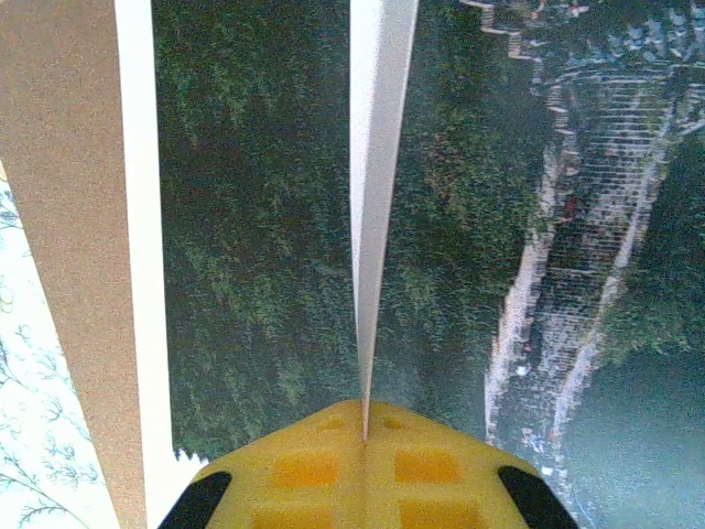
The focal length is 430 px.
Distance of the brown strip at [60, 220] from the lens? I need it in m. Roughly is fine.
0.19 m.
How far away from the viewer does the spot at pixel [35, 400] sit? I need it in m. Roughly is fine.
0.22 m.
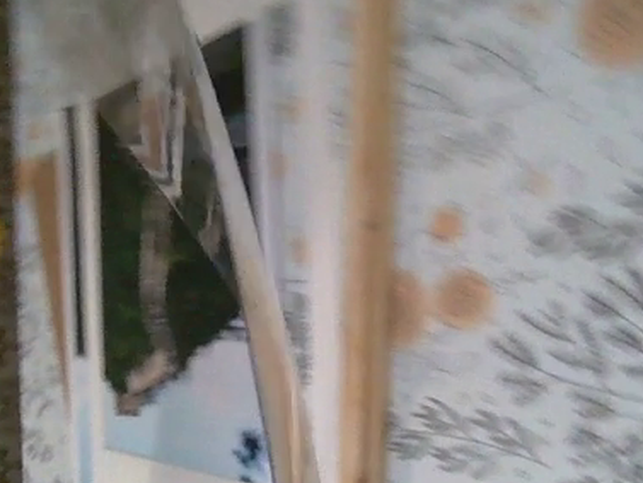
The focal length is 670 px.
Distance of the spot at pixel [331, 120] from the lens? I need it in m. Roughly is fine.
0.39 m.
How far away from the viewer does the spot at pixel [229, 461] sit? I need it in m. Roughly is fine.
0.44 m.
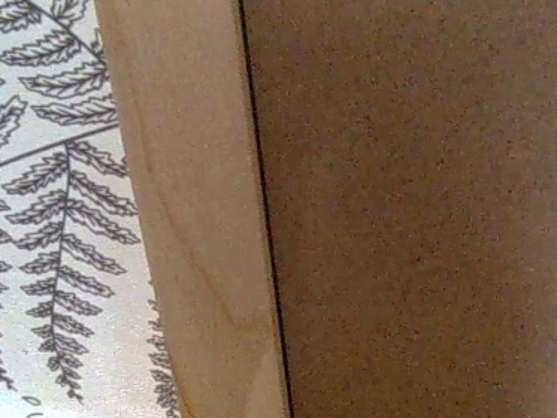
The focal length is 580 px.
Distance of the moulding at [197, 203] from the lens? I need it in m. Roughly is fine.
0.08 m.
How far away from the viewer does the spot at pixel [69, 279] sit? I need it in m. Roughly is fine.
0.09 m.
